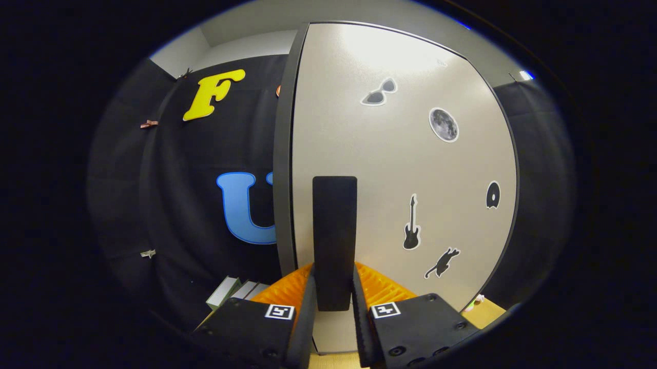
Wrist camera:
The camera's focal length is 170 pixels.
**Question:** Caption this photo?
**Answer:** Gripper at a stickered door's handle

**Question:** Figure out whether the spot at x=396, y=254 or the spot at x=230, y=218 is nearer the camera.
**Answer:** the spot at x=396, y=254

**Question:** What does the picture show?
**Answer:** A gripper with orange fingers is at the black handle of a pale, sticker-decorated door, with big colourful letters on a black curtain to the left.

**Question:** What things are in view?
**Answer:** Cabinet door, black handle, stickers, large letters, black curtain, gripper

